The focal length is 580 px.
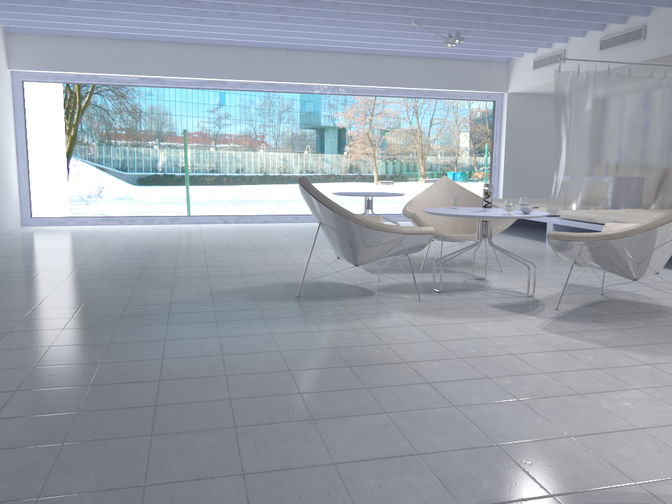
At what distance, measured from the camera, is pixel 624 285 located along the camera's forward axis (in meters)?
4.19

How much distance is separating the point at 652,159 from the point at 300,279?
457 centimetres

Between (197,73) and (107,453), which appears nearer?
(107,453)

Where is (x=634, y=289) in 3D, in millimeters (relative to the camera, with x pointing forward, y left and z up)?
(4027, -2069, -261)

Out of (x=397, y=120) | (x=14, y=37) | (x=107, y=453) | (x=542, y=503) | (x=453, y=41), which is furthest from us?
(x=397, y=120)

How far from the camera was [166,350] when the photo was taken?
8.51 ft

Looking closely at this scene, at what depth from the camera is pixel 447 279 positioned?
14.2ft

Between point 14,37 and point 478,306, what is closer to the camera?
point 478,306

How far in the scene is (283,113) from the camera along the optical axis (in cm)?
999

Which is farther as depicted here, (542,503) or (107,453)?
(107,453)

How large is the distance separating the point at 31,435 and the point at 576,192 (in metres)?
5.93

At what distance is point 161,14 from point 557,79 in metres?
4.32

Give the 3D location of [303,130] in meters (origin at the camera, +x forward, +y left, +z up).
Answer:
(10.11, 0.56, 2.10)

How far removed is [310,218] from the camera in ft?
28.5

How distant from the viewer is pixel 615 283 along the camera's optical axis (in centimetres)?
423

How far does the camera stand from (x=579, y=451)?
1.70 metres

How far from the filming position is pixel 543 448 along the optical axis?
5.62ft

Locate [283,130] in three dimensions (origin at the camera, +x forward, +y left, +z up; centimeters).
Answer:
(1002, 91, 210)

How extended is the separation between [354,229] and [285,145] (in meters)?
6.94

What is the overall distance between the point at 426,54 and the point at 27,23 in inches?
208

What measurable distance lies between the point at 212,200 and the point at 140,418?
8.27 m

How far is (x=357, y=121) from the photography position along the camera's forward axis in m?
10.3

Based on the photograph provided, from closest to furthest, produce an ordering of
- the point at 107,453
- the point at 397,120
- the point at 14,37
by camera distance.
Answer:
the point at 107,453 < the point at 14,37 < the point at 397,120
